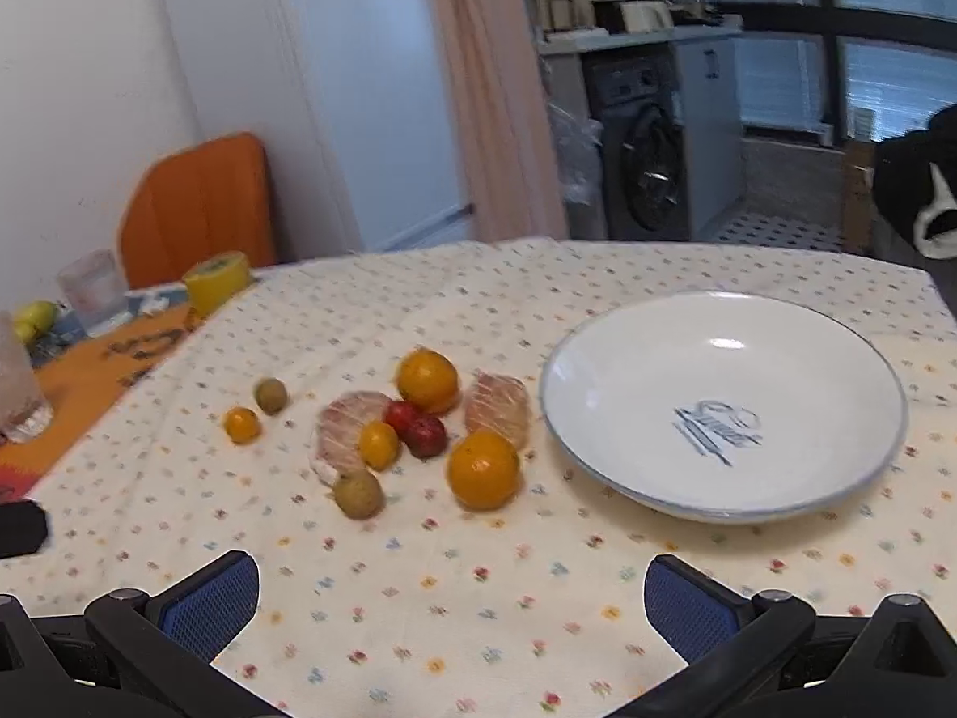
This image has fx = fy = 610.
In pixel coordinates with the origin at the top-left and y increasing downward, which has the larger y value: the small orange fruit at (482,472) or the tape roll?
the small orange fruit
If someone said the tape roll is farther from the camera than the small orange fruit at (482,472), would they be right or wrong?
right
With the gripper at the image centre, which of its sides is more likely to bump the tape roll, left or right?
left
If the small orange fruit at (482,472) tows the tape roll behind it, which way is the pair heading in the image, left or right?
right
